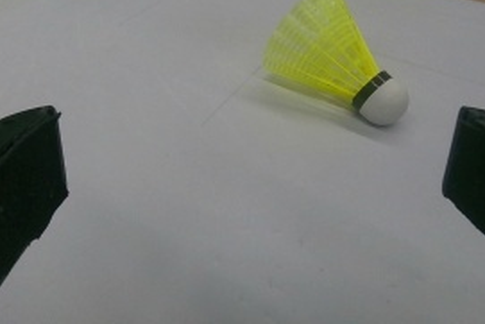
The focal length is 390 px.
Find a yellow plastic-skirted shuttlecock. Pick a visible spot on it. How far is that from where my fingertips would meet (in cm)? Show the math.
Where the fingertips would meet: at (251, 131), depth ≈ 11.2 cm
Yellow plastic-skirted shuttlecock: at (317, 54), depth ≈ 21.8 cm
Ahead = object depth - fingertip depth = 21.8 - 11.2 = 10.6 cm
Right of the fingertips ≈ 4.5 cm
Down from the fingertips ≈ -3.7 cm
Total distance = sqrt(ahead^2 + right^2 + down^2) = sqrt(10.6^2 + 4.5^2 + (-3.7)^2) = 12.1 cm
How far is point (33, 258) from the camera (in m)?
0.153
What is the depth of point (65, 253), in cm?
15.5
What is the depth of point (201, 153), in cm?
20.0
